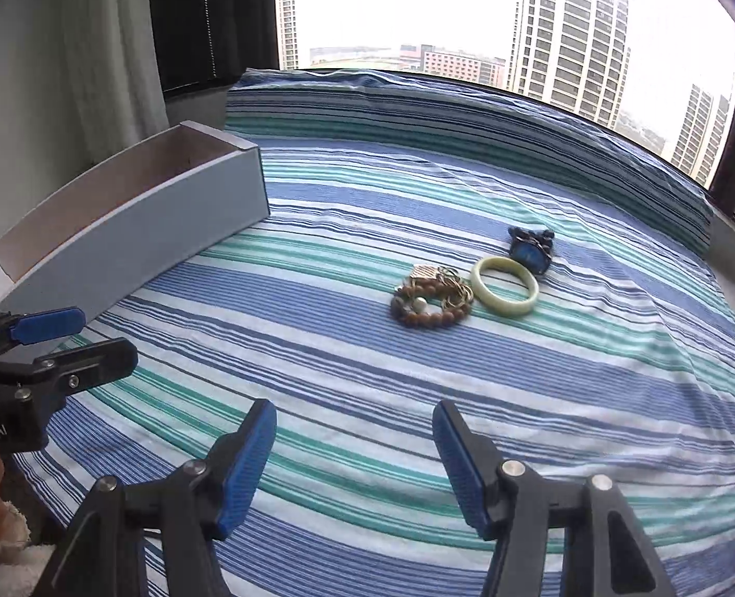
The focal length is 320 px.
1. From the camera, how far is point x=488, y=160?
around 55.3cm
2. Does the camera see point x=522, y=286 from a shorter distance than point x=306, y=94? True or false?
true
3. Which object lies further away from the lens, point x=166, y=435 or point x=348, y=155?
point x=348, y=155
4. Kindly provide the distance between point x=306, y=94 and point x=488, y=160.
around 39.7cm
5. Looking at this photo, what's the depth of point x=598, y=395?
around 22.9cm
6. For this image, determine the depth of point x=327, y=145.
around 57.0cm
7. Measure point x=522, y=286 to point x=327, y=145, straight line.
around 44.9cm
